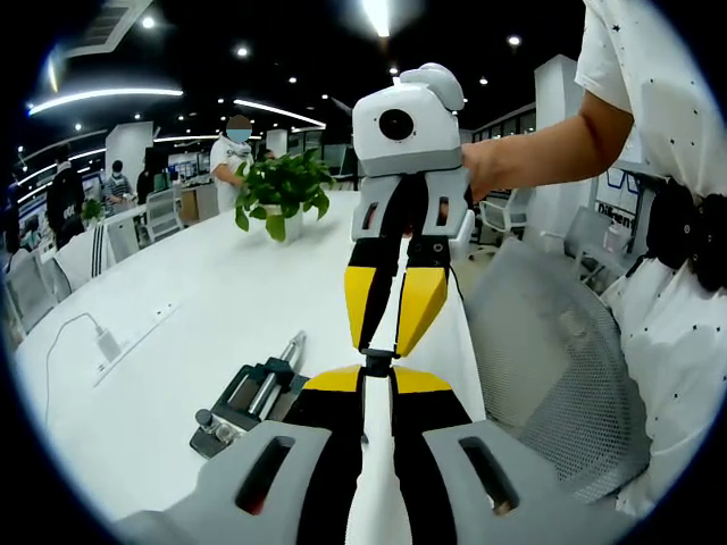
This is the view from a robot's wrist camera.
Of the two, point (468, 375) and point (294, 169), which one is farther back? Point (294, 169)
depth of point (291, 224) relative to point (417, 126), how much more About 0.589m
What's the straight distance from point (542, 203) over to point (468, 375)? About 2.252m
